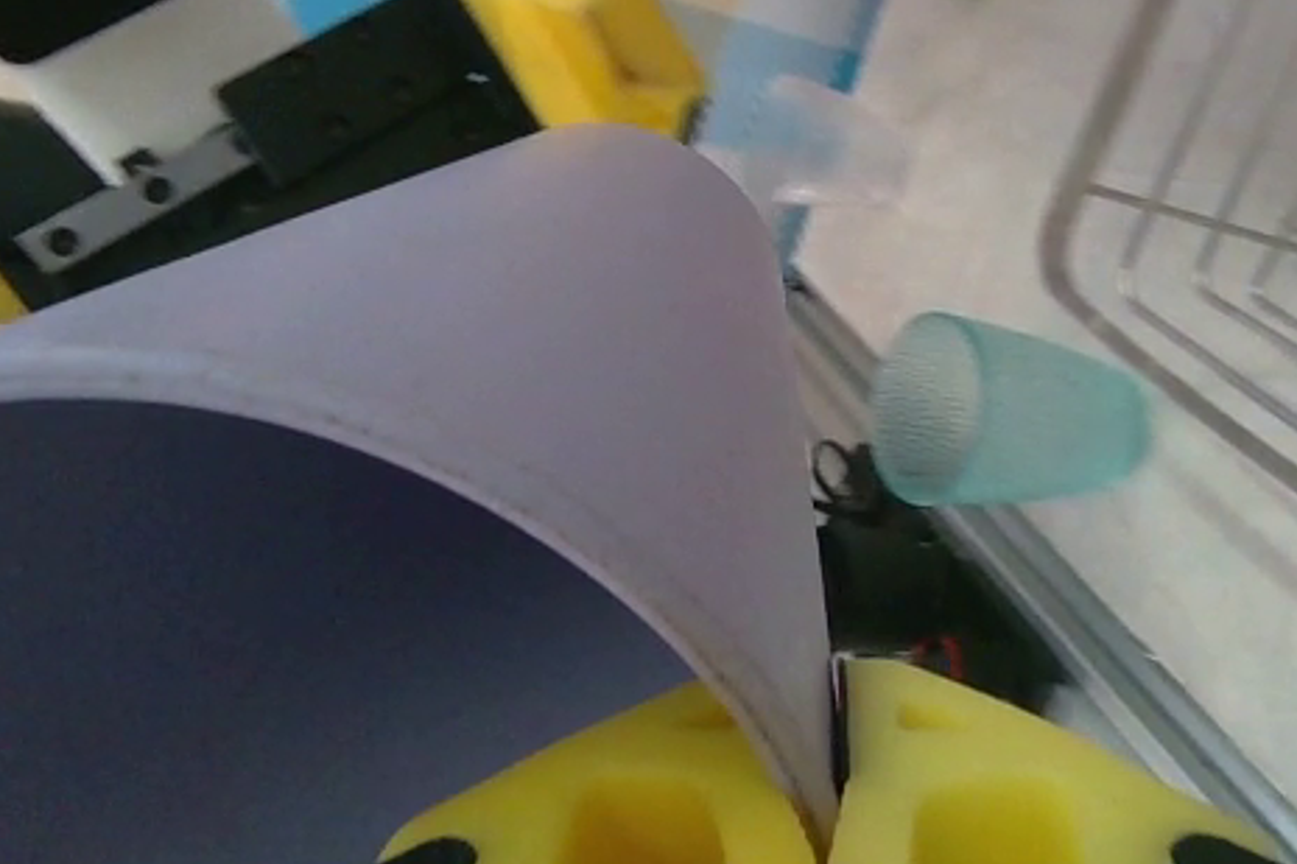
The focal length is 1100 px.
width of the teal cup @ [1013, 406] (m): 0.07
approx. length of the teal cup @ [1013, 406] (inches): 5
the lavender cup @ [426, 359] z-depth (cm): 7
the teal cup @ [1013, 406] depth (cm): 41
